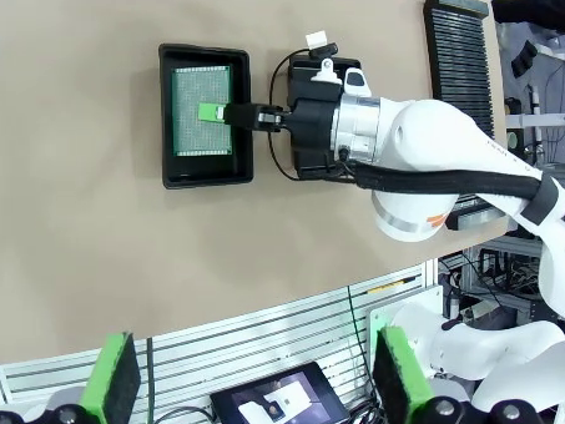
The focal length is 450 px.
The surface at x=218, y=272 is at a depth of 65.9 cm.
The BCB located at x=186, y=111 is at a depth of 59.5 cm.
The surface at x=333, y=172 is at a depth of 71.4 cm.
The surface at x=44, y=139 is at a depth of 51.6 cm.
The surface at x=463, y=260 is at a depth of 213.6 cm.
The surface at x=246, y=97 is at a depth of 62.7 cm.
